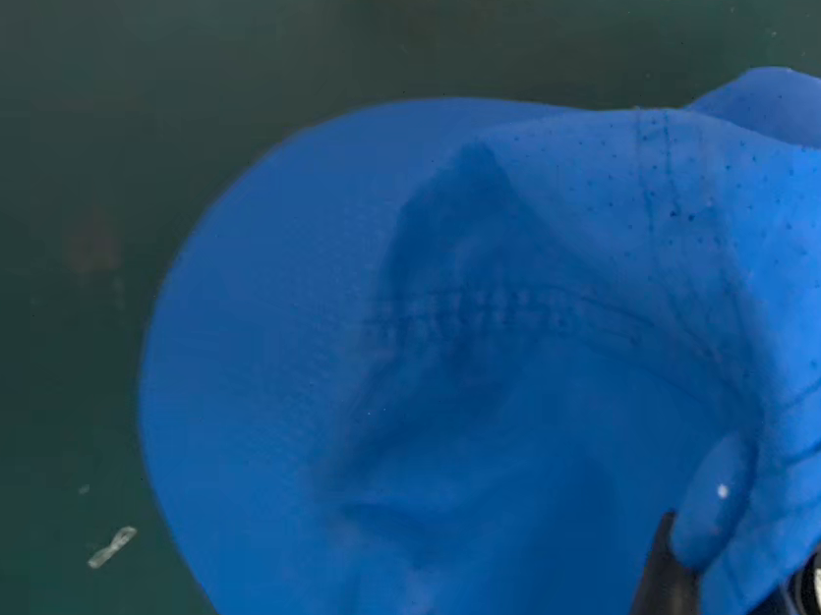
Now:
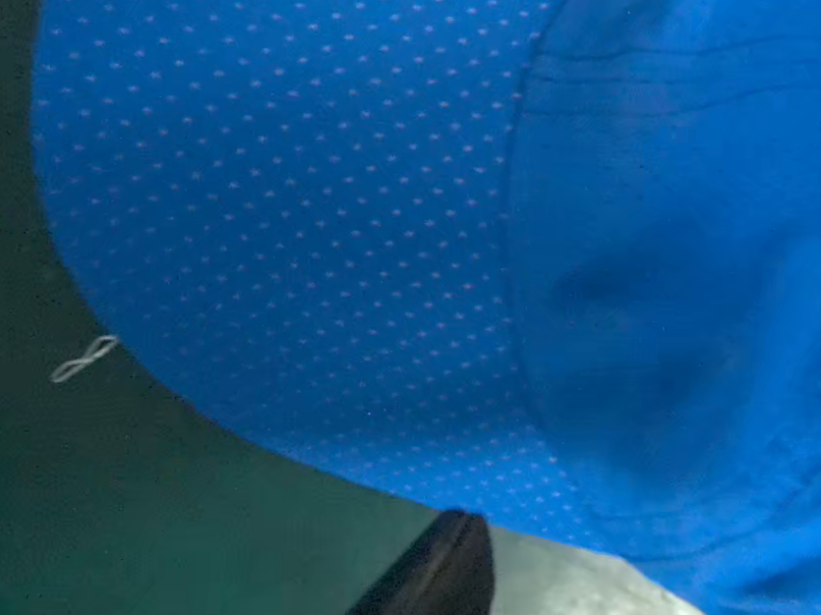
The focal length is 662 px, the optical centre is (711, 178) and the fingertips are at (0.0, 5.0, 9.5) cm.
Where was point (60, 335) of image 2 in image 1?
[93, 532]
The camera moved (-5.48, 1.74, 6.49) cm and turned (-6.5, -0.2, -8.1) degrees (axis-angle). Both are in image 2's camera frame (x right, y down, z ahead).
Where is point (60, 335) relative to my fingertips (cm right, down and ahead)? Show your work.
Same point in image 1: (93, 532)
Lens distortion: small, but non-square pixels can throw off triangulation
Depth ≈ 13.5 cm
Right of the camera ≈ -13.3 cm
Down from the camera ≈ 3.0 cm
From the fingertips = (right, down, depth) − fingertips = (-13.3, 3.0, 13.5) − (0.0, 5.0, 9.5) = (-13.3, -2.0, 4.0) cm
Would the fingertips close on that exact spot? no
